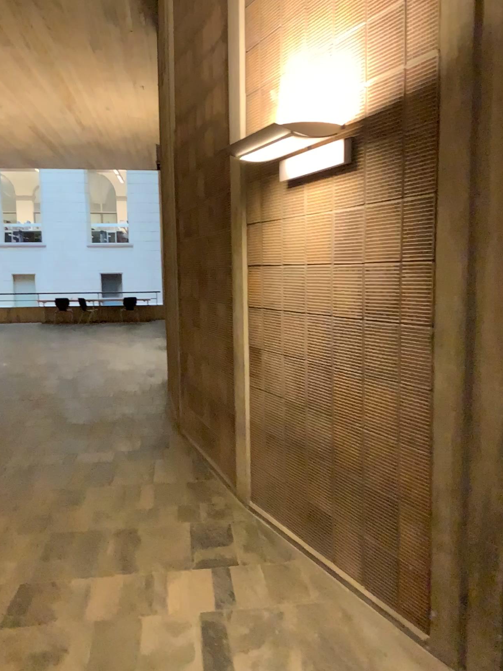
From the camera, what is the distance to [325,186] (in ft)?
9.79

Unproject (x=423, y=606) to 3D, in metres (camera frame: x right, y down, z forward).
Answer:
(0.70, 1.10, 2.52)

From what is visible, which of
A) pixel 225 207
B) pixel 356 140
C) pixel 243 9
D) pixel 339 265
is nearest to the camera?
pixel 356 140

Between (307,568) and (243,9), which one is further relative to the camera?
(243,9)

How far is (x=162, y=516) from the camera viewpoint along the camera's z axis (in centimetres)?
387

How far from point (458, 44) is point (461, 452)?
1.44m

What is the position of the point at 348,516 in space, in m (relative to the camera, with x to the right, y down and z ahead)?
(0.47, 0.87, 2.98)

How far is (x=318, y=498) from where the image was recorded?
3224mm

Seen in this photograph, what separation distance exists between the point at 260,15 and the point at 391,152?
153 cm

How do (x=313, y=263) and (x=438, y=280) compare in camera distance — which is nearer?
(x=438, y=280)

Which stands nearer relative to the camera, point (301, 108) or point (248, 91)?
point (301, 108)

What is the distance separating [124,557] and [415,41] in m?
2.82

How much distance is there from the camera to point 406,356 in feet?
8.32

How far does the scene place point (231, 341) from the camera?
13.9 ft

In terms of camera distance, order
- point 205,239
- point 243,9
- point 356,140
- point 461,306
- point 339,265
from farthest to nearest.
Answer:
point 205,239
point 243,9
point 339,265
point 356,140
point 461,306

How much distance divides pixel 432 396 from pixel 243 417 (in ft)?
6.20

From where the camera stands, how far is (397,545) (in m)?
2.65

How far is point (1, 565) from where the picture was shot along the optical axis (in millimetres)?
3256

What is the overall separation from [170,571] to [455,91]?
2.54 metres

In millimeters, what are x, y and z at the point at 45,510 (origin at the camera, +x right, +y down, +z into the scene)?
(-1322, 1122, 3972)

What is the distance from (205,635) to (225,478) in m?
1.93

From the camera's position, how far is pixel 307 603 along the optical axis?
2.84 metres

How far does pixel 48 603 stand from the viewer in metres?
2.87
